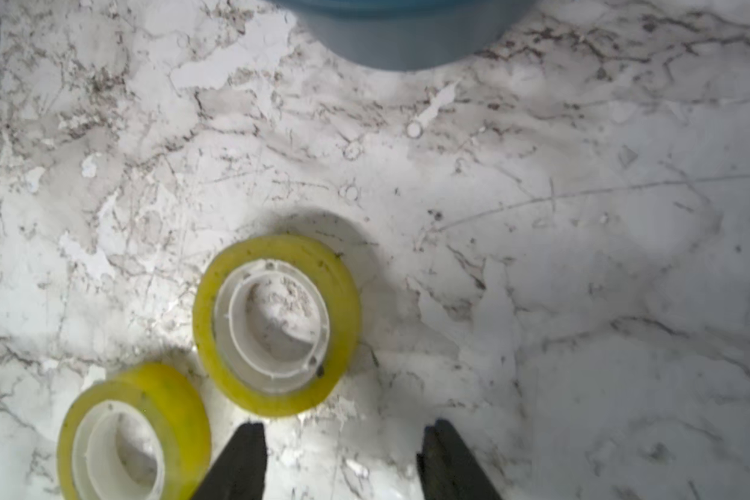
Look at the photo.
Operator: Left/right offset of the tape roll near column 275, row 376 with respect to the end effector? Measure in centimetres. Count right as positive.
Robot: -2.2
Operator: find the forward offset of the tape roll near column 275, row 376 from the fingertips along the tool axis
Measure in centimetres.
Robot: 2.8
